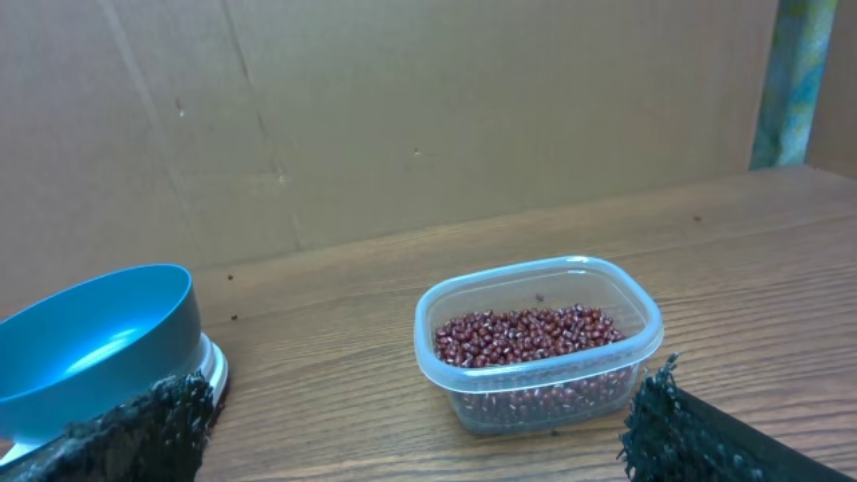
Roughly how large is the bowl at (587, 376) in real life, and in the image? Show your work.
Physical span ≈ 14.7 cm
Edge pixels: (419, 365), (661, 323)
Span in the image = √((661 − 419)² + (365 − 323)²) = 246 px
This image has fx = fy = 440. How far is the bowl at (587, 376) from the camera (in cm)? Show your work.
Depth = focal length × physical span ÷ span in the image = 440 × 14.7 ÷ 246 = 26.3 cm
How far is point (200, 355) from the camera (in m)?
0.361
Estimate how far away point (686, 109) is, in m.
0.583
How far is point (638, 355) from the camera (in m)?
0.246
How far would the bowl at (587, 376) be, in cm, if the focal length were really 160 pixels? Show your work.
Depth = focal length × physical span ÷ span in the image = 160 × 14.7 ÷ 246 = 9.6 cm
